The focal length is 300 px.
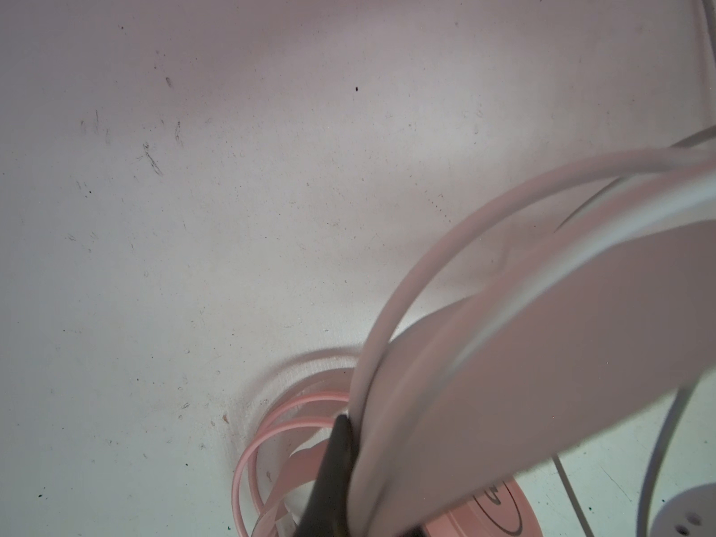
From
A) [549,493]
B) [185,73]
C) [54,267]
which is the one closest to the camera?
[185,73]

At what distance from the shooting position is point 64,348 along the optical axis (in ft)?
0.808

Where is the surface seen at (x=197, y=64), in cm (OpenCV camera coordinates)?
(-10.8, -12.9, 20.0)

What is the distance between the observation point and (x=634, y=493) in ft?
0.880

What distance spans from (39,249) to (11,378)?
114 millimetres

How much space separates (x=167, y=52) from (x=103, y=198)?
0.354 ft

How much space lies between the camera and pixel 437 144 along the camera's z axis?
0.208 m

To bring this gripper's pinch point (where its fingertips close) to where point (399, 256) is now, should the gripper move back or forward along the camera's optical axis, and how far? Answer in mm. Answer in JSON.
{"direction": "forward", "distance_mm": 131}

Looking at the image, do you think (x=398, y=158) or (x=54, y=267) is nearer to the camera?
(x=398, y=158)

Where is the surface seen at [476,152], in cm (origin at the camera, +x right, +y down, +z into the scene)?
(8.3, -7.5, 20.9)

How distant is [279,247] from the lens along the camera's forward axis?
226mm

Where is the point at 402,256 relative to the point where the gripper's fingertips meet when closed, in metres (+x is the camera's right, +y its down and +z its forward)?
(0.035, -0.058, 0.131)

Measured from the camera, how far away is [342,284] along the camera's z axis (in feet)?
0.758

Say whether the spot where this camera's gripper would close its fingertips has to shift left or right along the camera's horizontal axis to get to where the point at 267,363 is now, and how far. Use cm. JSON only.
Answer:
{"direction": "left", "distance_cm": 7.2}

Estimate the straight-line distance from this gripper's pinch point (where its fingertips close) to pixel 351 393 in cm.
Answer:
1.3

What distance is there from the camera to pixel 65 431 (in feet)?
0.864

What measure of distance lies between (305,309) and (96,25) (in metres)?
0.228

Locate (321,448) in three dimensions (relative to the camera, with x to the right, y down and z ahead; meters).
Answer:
(-0.029, 0.134, 0.243)

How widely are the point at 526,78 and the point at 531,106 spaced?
0.65 inches

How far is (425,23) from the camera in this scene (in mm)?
193

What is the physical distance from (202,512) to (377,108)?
357 mm

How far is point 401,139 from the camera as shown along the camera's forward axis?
0.208 metres

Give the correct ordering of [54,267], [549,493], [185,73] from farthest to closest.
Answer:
[549,493] > [54,267] > [185,73]

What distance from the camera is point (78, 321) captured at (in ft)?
0.791

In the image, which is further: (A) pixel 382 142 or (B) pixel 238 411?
(B) pixel 238 411

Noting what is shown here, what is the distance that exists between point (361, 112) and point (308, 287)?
124mm

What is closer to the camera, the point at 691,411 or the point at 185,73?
the point at 185,73
